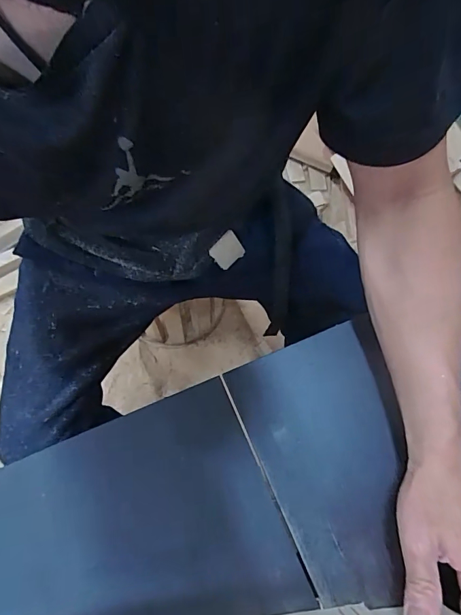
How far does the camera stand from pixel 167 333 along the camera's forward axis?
1060 millimetres

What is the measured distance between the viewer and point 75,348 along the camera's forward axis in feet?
1.783

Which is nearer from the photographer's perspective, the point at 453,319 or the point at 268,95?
the point at 268,95

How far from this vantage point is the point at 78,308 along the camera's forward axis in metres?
0.539

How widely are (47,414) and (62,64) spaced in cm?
44.5

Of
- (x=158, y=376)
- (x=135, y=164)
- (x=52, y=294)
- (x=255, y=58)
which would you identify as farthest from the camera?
(x=158, y=376)

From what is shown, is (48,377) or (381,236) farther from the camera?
(48,377)

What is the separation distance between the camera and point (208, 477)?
364mm

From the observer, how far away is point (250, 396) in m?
0.384

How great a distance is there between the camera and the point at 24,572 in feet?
1.064

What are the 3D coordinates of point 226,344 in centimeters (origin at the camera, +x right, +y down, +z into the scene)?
(-1.2, 10.2, 113.4)

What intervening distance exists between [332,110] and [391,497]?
313mm

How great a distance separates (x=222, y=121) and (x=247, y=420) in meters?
0.250

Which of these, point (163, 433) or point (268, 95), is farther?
point (163, 433)

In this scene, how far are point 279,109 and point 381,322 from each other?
190mm

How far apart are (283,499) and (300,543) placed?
36 millimetres

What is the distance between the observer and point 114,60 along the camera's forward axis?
0.206 meters

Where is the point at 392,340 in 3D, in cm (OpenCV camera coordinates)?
(13.6, 2.8, 34.4)

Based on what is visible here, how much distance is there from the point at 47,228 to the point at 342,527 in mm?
453

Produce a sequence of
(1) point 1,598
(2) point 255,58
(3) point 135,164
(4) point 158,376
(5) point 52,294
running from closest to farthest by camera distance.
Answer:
(2) point 255,58, (3) point 135,164, (1) point 1,598, (5) point 52,294, (4) point 158,376

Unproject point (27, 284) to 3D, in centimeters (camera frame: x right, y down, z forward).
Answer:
(-26.9, -3.1, 54.4)

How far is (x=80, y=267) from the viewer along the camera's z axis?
1.715ft

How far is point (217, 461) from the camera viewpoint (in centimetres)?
36.8
